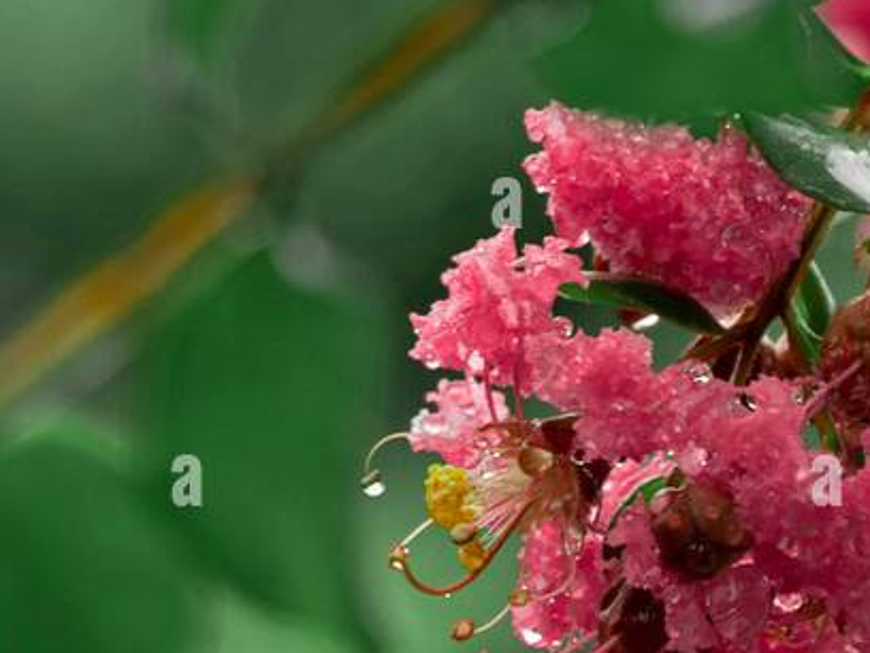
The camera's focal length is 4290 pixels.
Judging from the image, the green leaf @ (267,440) is about 1.6 inches long.
Edge to edge, the green leaf @ (267,440) spans 1.0 inches.
The pink flower bunch in corner @ (770,489) lies at roughly 18.0 inches from the camera.
